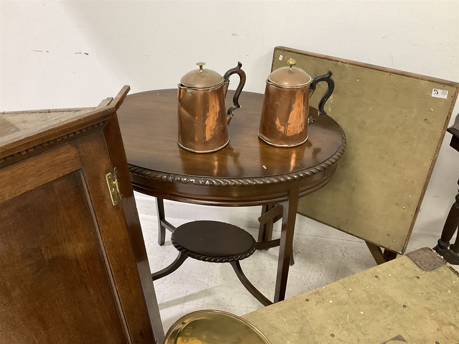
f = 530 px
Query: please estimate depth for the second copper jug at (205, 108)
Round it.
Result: approximately 162 cm
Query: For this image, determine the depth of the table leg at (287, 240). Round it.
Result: approximately 184 cm
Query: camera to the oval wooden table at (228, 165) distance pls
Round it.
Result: approximately 166 cm
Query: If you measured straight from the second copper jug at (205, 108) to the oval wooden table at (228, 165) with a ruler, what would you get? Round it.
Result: approximately 19 cm
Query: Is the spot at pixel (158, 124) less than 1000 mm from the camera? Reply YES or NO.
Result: NO
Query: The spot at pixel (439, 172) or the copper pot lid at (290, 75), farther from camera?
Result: the spot at pixel (439, 172)
